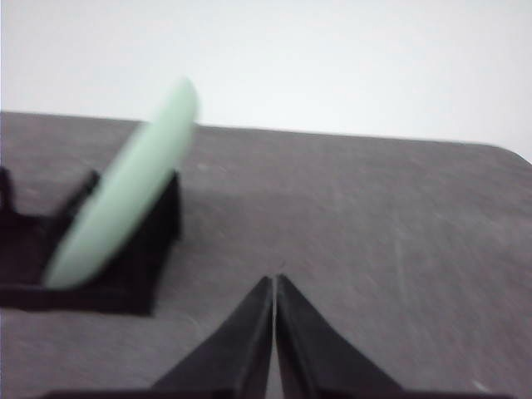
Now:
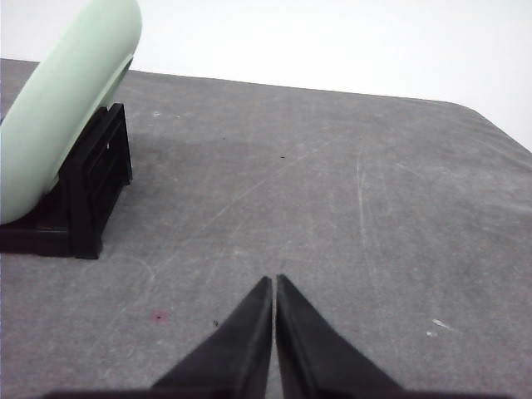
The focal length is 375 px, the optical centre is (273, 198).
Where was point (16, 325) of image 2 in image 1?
[83, 380]
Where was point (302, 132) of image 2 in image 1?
[339, 181]
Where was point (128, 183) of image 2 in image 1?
[178, 239]
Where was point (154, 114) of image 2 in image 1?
[200, 167]
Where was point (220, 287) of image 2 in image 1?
hidden
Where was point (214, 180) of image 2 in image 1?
[256, 234]
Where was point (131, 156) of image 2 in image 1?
[181, 212]
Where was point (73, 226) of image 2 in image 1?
[133, 286]
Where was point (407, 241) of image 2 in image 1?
[447, 298]
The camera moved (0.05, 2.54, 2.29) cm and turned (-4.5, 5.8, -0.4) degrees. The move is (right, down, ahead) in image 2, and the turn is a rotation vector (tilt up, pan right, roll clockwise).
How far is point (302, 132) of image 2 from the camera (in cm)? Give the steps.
Same point in image 1: (339, 181)
Lens distortion: small
Without the rotation = (339, 181) rotated by (4.5, -5.8, 0.4) degrees = (301, 152)
Disparity in y = 152 - 132 = 20 px
Pixels from centre = 152 - 198 = -46 px
Depth = (focal length * move down - pixels from centre * move ahead) / disparity = (375 * 2.54 - (-46) * 2.29) / 20 = (952.5 - (-105.34)) / 20 = 1057.84 / 20 = 52.9 cm
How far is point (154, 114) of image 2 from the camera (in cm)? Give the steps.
Same point in image 1: (200, 167)
Lens distortion: small
Without the rotation = (200, 167) rotated by (4.5, -5.8, 0.4) degrees = (159, 135)
Disparity in y = 135 - 114 = 21 px
Pixels from centre = 135 - 198 = -63 px
Depth = (focal length * move down - pixels from centre * move ahead) / disparity = (375 * 2.54 - (-63) * 2.29) / 21 = (952.5 - (-144.27)) / 21 = 1096.77 / 21 = 52.2 cm
